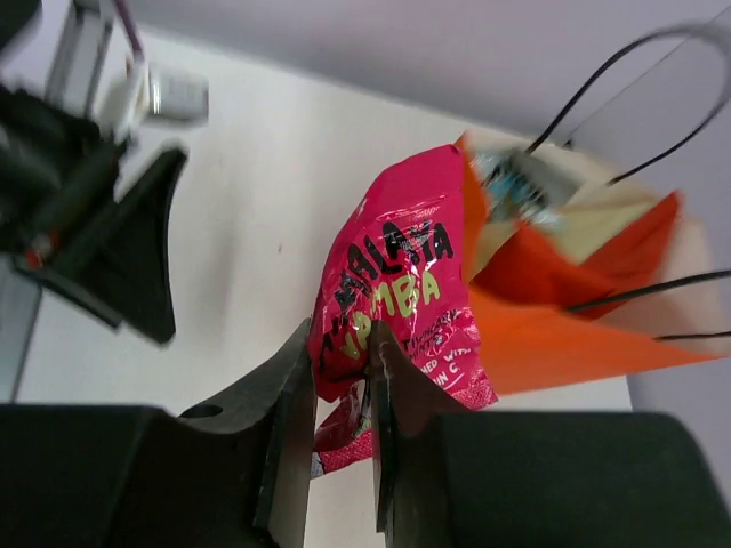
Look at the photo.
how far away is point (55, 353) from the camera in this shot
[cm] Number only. 38.5
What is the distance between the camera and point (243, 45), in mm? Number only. 590
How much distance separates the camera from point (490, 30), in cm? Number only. 57.3
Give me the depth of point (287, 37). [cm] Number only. 58.1
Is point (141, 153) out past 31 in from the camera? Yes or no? No
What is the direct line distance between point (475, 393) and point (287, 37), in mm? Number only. 576
